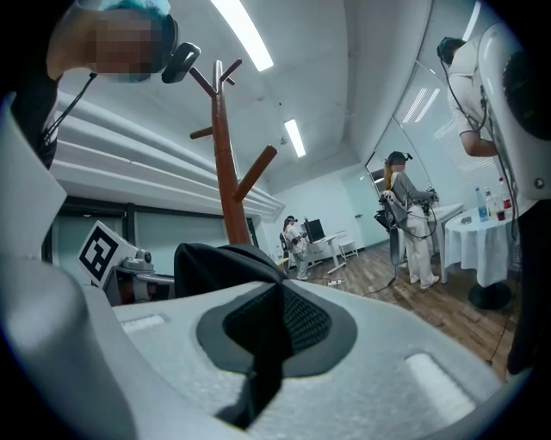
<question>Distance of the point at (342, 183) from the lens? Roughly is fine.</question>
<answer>I'd say 380 cm.</answer>
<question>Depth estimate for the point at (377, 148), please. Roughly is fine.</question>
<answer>247 cm, roughly.</answer>
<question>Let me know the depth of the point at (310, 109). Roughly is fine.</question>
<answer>Close to 239 cm.</answer>
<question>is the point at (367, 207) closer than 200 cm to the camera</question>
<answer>No</answer>
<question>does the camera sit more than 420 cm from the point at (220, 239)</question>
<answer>No</answer>
